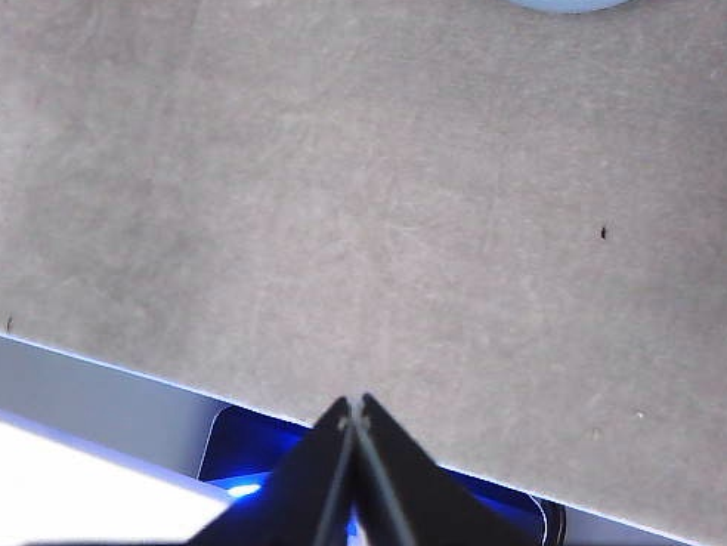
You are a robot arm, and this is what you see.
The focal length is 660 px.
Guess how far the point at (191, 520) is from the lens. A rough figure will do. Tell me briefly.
About 36 cm.

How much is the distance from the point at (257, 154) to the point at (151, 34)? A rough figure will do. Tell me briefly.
They're about 11 cm apart.

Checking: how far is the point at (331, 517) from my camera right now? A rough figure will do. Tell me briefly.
About 9 cm from the camera.

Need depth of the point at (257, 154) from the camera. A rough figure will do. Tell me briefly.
Close to 38 cm.

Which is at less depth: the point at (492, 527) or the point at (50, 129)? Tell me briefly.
That would be the point at (492, 527).

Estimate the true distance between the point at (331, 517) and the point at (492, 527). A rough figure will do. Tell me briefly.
Just about 2 cm.

